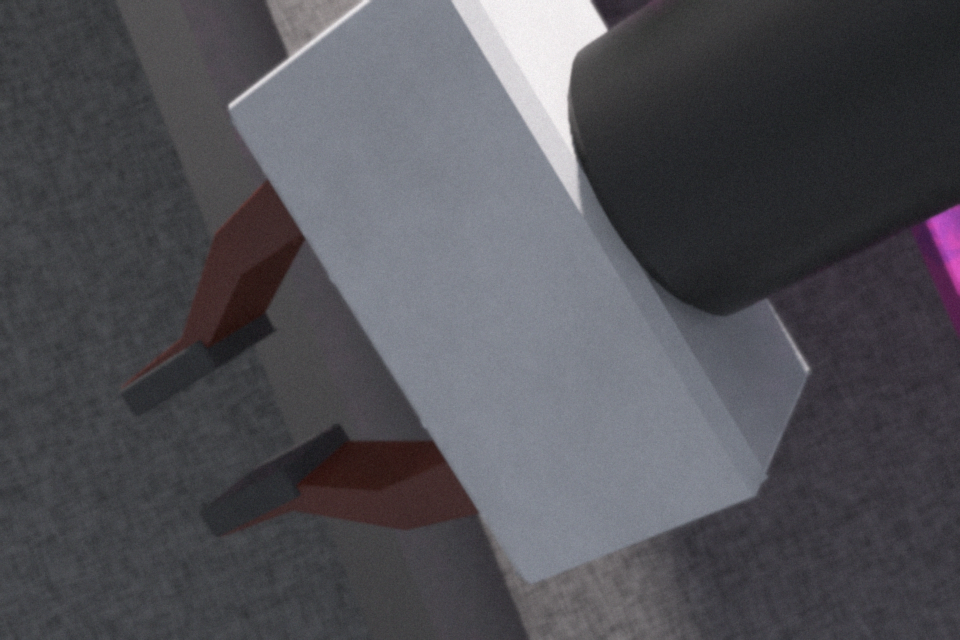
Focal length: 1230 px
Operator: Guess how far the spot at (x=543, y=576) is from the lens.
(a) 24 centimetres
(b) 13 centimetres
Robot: a
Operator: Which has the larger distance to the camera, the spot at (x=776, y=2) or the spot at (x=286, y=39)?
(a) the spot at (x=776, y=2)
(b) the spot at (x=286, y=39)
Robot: b
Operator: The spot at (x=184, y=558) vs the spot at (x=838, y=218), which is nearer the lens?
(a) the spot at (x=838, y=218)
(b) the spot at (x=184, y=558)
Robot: a
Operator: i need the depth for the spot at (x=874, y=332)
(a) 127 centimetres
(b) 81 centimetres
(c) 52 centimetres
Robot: a
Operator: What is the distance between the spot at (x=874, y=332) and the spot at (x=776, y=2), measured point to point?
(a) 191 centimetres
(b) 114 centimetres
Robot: b
